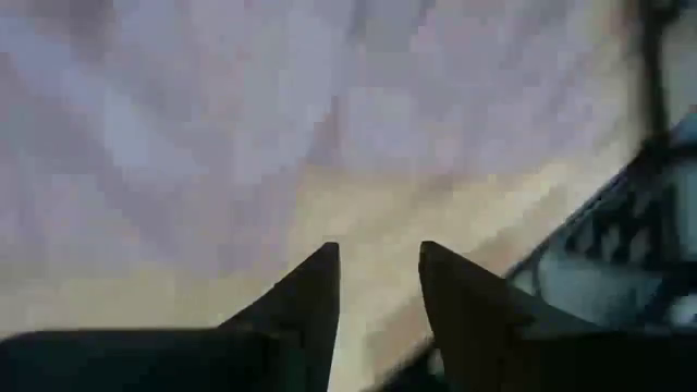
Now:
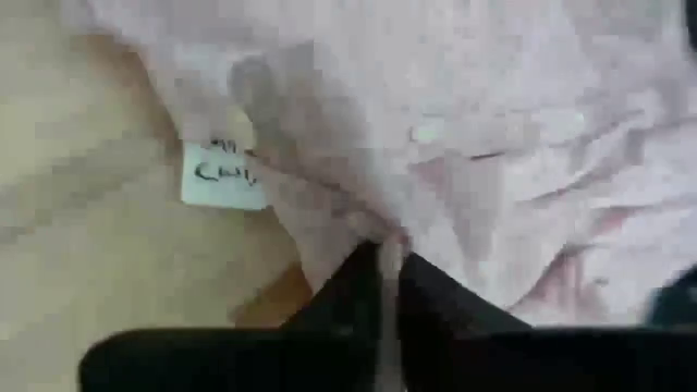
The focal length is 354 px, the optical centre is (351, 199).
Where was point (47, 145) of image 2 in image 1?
out of view
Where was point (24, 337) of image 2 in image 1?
out of view
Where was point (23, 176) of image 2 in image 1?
out of view
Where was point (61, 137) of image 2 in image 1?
out of view
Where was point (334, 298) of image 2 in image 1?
on the gripper
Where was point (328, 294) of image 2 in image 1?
on the gripper
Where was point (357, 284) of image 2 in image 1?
on the gripper
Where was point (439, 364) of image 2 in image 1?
on the gripper
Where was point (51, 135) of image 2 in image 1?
out of view
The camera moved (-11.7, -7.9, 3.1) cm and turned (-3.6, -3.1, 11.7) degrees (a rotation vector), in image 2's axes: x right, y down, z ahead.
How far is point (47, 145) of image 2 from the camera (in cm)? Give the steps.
In image 1: out of view, so can't triangulate
Estimated depth ≈ 14.6 cm
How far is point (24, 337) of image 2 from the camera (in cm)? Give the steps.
In image 1: out of view, so can't triangulate
Estimated depth ≈ 14.1 cm
